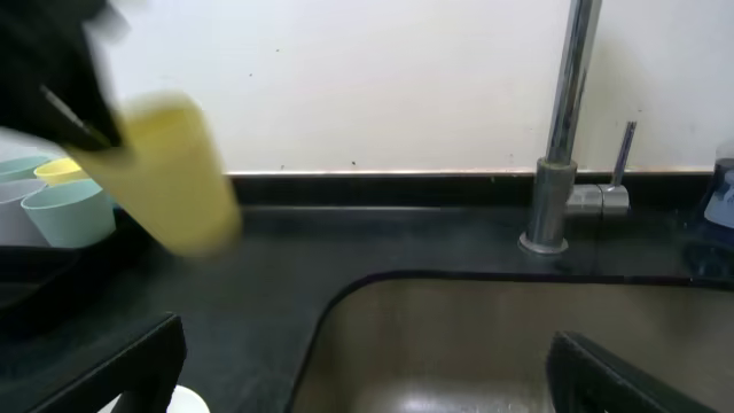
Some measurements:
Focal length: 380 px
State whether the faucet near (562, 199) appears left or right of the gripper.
Right, I think.
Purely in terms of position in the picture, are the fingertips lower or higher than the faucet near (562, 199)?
In the picture, the fingertips appear lower than the faucet near (562, 199).
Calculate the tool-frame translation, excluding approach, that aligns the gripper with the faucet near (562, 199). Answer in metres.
Move the gripper 0.188 metres right and 0.087 metres down.
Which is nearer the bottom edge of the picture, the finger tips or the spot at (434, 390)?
The spot at (434, 390) is closer to the bottom edge than the finger tips.
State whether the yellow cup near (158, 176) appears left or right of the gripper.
Left, I think.
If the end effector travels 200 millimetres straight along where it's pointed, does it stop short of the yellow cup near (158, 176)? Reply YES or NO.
NO.
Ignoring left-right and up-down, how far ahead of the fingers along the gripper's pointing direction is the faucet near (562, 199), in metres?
Around 0.261 metres to go.
